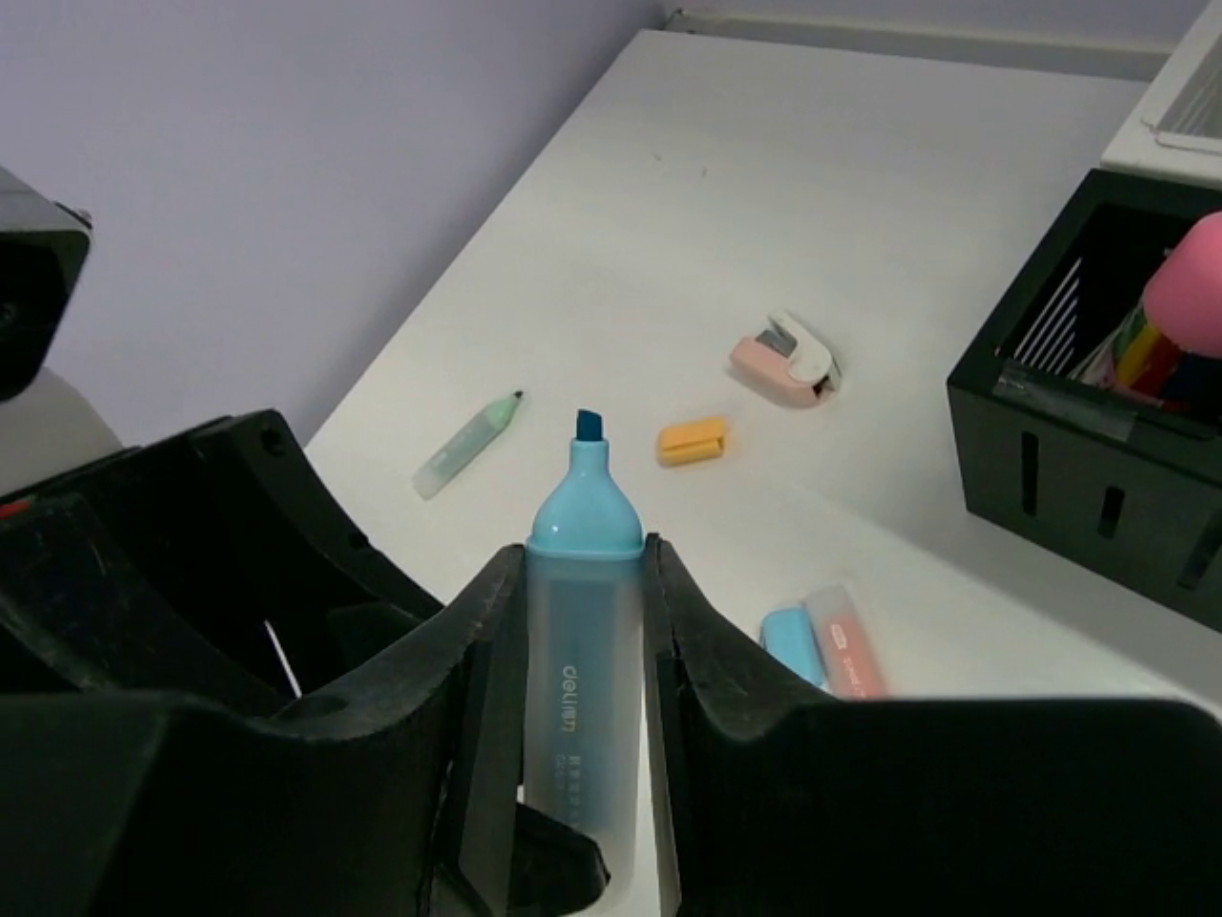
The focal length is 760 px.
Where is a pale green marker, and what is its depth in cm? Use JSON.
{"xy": [468, 446], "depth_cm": 54.8}
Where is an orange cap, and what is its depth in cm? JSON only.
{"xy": [692, 440], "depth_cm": 45.5}
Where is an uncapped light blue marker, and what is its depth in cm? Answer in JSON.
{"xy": [585, 631], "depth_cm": 14.8}
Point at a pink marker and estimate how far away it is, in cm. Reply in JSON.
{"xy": [1188, 287], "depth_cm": 24.3}
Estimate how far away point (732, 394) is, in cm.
47.6
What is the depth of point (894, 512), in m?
0.397
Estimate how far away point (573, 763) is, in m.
0.149
